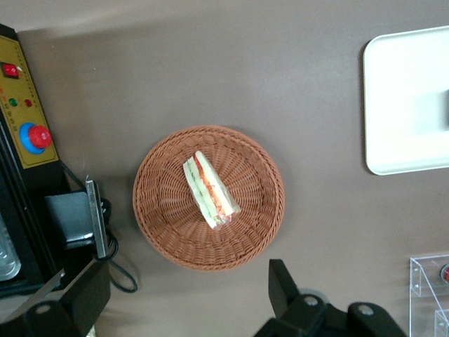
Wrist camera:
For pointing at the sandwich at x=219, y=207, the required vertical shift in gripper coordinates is down.
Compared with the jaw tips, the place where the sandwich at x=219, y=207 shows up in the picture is higher.
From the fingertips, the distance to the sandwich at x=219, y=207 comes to 0.29 m.
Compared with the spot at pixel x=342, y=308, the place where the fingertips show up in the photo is higher.
